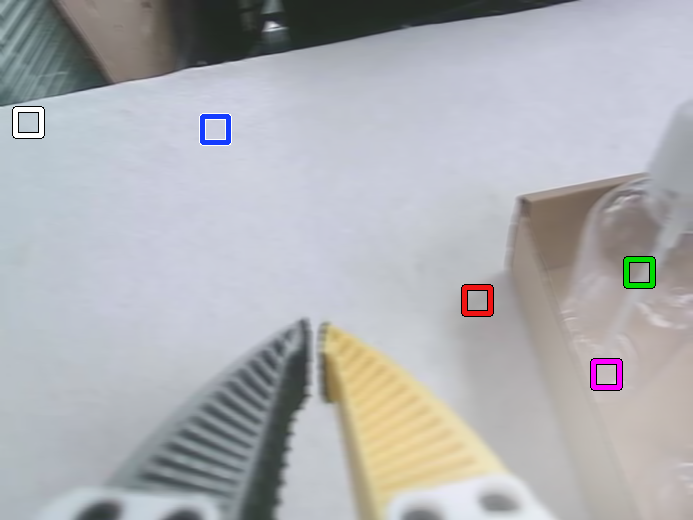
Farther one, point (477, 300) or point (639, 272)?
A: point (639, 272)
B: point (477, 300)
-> B
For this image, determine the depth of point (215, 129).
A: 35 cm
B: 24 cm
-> A
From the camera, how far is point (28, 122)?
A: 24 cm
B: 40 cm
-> B
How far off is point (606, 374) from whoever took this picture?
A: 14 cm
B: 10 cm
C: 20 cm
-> C
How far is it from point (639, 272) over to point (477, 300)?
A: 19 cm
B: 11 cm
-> B
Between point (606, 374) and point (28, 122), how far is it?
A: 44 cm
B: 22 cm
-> A
